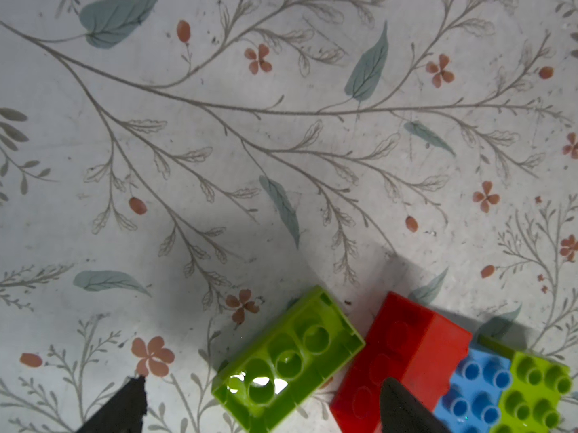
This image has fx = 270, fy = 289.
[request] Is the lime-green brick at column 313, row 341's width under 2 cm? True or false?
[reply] false
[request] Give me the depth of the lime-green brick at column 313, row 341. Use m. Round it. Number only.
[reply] 0.12
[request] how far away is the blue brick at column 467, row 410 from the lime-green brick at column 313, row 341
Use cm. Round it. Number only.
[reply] 7
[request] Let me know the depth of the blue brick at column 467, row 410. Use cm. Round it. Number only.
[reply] 12
